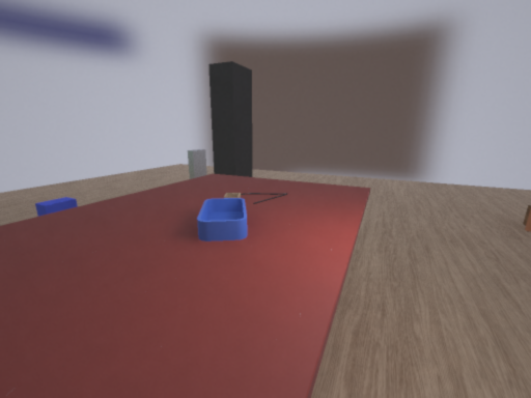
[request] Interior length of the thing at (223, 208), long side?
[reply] About 23 centimeters.
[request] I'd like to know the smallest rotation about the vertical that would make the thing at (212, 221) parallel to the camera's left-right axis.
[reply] About 83°.
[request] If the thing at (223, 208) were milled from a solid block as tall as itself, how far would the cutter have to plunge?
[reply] About 5 centimeters.
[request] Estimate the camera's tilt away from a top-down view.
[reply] About 75°.
